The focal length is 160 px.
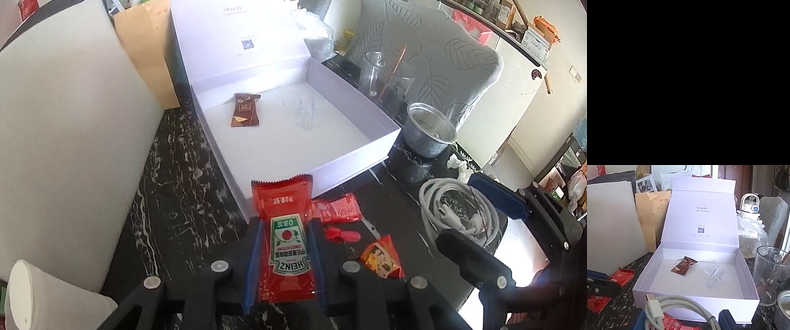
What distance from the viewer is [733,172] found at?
3.693 m

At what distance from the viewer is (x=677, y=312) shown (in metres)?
0.267

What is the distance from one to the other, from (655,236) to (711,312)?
1.020ft

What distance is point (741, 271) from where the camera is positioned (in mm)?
382

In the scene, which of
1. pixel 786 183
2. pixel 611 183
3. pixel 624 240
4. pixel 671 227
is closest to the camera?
pixel 611 183

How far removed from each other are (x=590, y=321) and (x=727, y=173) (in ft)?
13.845

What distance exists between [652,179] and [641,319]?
84.4cm

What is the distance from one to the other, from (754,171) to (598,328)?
4267mm

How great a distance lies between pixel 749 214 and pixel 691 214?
0.294 m

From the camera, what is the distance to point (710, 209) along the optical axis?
51.1cm

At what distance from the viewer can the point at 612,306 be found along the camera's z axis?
291 mm

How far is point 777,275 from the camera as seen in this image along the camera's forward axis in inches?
10.34

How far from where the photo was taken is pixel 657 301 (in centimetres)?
12.0

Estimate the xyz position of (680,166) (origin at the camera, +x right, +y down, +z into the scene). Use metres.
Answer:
(-0.055, -0.617, 1.107)

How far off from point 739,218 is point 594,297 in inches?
18.39

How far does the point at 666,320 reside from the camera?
10.11 inches

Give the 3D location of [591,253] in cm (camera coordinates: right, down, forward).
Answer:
(-24.0, 0.7, 34.7)

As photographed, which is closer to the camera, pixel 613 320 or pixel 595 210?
pixel 613 320

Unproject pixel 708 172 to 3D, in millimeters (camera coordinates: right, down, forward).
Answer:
(152, -577, 1120)

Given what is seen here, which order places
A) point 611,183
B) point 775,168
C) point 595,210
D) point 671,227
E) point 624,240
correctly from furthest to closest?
1. point 775,168
2. point 671,227
3. point 624,240
4. point 611,183
5. point 595,210

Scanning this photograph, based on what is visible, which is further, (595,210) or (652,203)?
(652,203)

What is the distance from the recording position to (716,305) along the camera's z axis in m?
0.252

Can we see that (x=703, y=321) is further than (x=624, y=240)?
No
